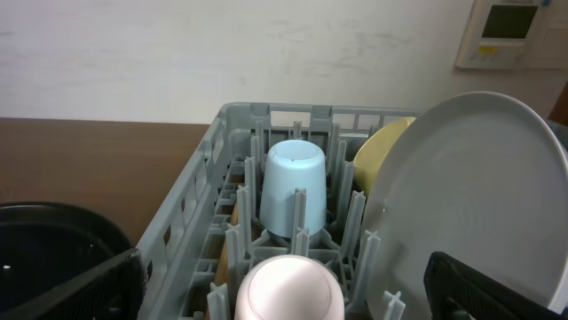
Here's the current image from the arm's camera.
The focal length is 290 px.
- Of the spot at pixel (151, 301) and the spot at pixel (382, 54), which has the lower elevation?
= spot at pixel (151, 301)
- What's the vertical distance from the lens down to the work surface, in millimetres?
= 253
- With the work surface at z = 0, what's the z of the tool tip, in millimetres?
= 175
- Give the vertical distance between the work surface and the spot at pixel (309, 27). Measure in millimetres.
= 199
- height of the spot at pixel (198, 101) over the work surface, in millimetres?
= 51
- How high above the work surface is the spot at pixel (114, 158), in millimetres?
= 0
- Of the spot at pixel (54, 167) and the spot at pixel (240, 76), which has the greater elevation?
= spot at pixel (240, 76)
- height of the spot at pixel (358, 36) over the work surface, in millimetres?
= 186
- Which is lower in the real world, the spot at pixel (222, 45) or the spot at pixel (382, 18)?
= spot at pixel (222, 45)
